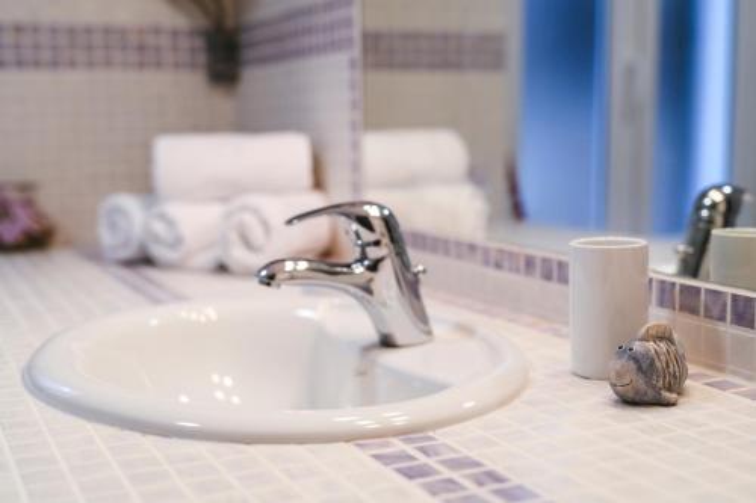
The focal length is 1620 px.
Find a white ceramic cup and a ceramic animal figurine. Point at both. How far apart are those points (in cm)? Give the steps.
White ceramic cup: pixel (605, 299), depth ~ 143.3 cm
Ceramic animal figurine: pixel (649, 367), depth ~ 134.0 cm
Difference across the image ~ 5.8 cm
Depth difference = 143.3 - 134.0 = 9.3 cm
Distance = sqrt(difference across the image**2 + depth difference**2) = sqrt(5.8**2 + 9.3**2) = 11.0 cm
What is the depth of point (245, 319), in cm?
174.1
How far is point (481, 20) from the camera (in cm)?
186.1
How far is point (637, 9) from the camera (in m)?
1.60
